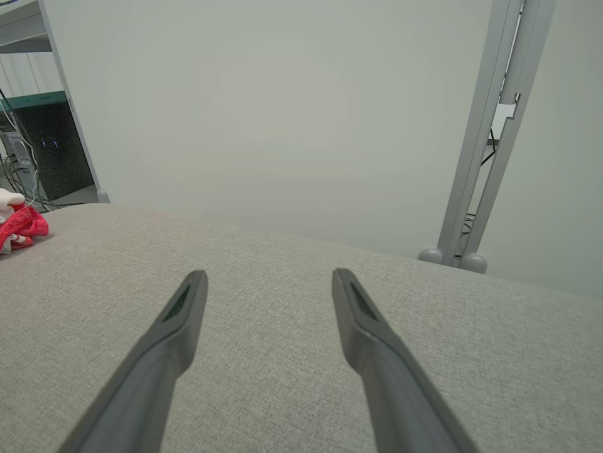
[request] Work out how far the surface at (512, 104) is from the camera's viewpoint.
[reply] 486 mm
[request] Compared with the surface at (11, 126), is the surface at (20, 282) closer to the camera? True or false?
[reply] true
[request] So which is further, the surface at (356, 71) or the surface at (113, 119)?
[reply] the surface at (113, 119)
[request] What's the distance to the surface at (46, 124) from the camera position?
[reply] 1261 mm
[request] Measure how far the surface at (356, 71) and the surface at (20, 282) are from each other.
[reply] 548 mm
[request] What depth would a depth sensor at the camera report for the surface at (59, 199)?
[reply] 1330 mm
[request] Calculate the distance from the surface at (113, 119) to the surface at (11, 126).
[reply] 772 mm
